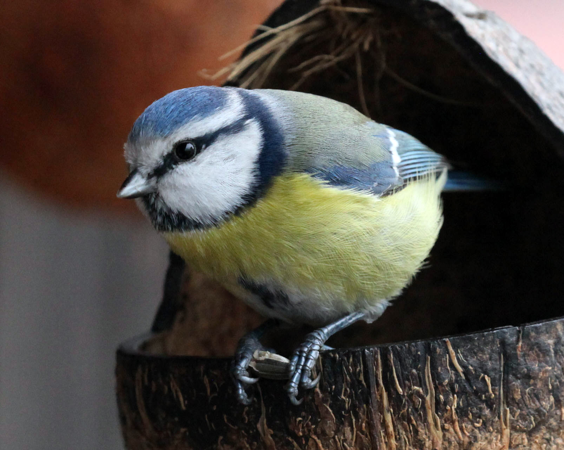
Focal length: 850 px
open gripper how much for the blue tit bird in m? roughly 0.058 m
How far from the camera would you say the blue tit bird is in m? roughly 0.154 m
